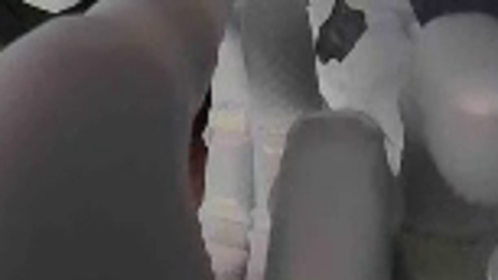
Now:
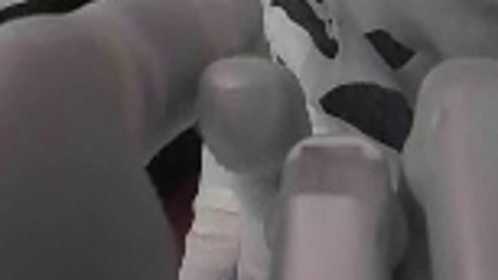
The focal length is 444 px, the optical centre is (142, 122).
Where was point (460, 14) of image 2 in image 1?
out of view
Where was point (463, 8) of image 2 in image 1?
out of view
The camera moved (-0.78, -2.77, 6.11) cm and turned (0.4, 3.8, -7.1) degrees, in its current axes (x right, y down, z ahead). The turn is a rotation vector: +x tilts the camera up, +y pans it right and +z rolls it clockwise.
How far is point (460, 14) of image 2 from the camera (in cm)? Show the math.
In image 1: out of view, so can't triangulate
Depth by eye ≈ 9.4 cm
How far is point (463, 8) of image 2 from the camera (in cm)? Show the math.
In image 1: out of view, so can't triangulate
Depth by eye ≈ 9.2 cm
